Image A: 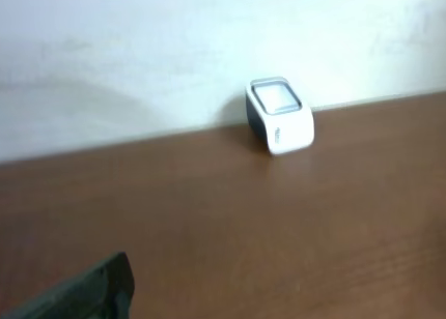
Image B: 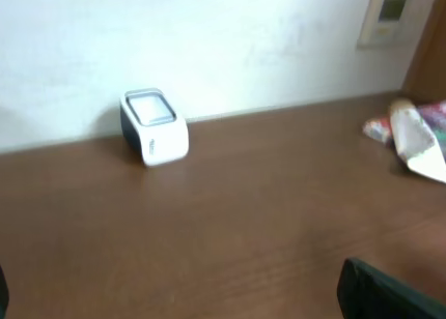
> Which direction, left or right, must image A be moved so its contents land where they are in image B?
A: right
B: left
B: left
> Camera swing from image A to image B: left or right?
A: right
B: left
A: right
